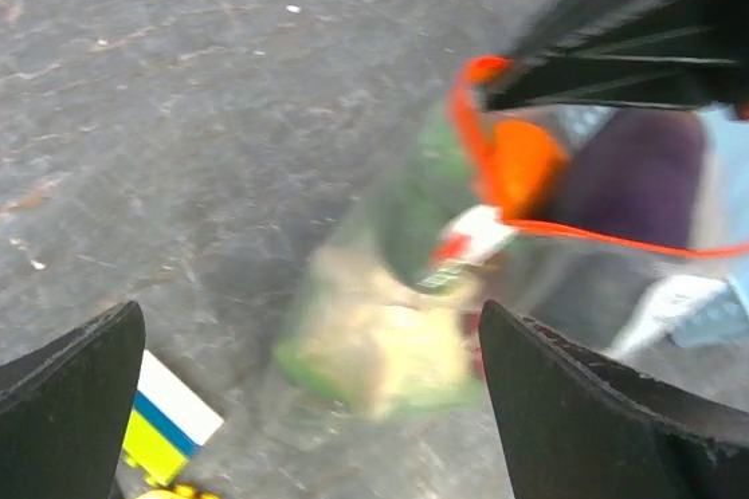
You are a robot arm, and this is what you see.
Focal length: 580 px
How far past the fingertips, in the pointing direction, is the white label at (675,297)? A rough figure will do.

4 centimeters

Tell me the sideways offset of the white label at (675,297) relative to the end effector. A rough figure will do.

right by 14 centimeters

